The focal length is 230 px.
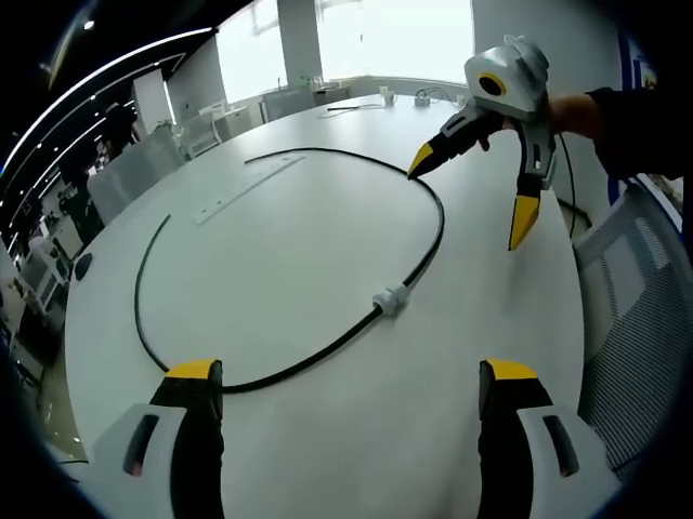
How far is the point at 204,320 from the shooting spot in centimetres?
20.6

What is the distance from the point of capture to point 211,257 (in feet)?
0.91

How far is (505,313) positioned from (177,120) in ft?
21.36

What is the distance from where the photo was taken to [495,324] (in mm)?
178

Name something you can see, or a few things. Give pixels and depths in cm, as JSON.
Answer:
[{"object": "gland", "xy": [388, 300], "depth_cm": 19.1}]

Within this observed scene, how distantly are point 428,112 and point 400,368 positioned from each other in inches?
44.33

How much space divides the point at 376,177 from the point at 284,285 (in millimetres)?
259

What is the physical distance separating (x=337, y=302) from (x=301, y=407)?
10.3 centimetres

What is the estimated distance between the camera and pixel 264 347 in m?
0.18

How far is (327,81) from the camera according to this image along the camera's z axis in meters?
2.21

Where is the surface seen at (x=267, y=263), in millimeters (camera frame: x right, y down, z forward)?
(-97, 2, 258)

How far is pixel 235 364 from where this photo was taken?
0.567 ft

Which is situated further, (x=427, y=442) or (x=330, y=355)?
(x=330, y=355)

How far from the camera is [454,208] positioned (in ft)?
1.01

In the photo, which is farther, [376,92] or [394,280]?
[376,92]

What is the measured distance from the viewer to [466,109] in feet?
0.63

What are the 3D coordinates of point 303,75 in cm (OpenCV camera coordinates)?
(-61.8, -248.8, 225.7)
